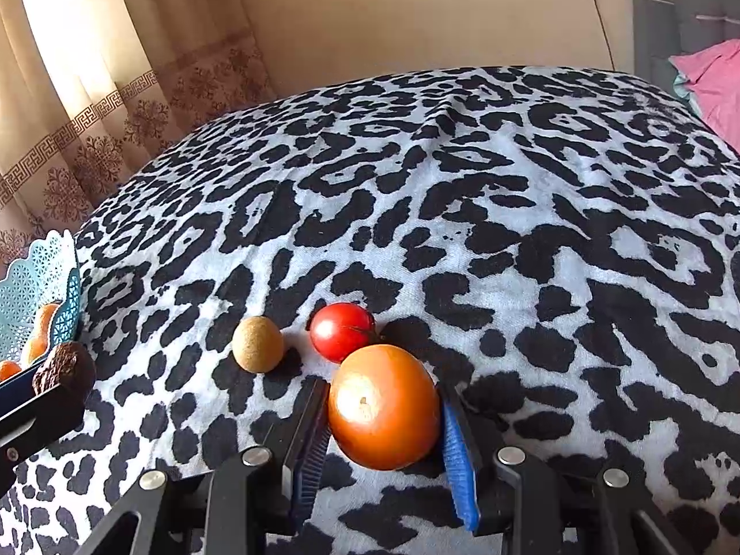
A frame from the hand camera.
* **the small brown fruit @ column 257, row 338 distance to camera:** 15.6 cm
* **gripper opening for the smooth orange fruit @ column 385, row 421:** 3.4 cm
* **farthest of the smooth orange fruit @ column 385, row 421 and the red tomato @ column 340, row 327:** The red tomato
